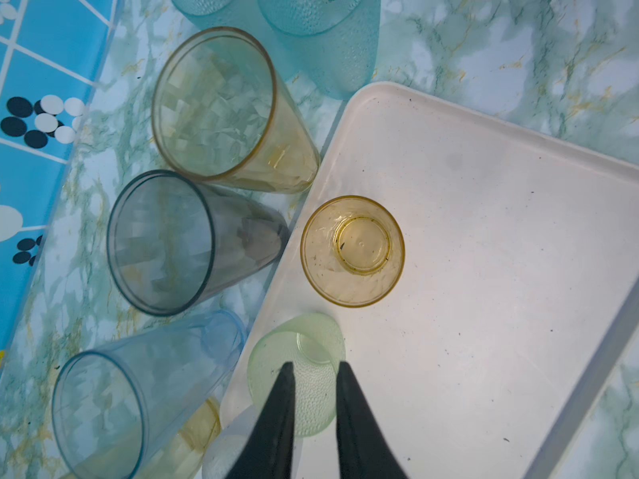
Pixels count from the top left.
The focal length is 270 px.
Query: What is the depth value of the spot at pixel <140, 88> in inches? No need to be exact.
Result: Estimated at 13 in.
Query: what is the distance from camera to the spot at pixel <234, 386> minus the distance to the spot at pixel <260, 255>
Measure in inches. No need to be exact.
Result: Something like 3 in.
Query: Camera-to-spot at pixel <415, 219> range in inches? No need to be exact.
Result: Looks like 10 in.
Query: Tell me the distance from the viewpoint to the spot at pixel <496, 385>. Measure in inches. No need to be exact.
Result: It's about 9 in away.
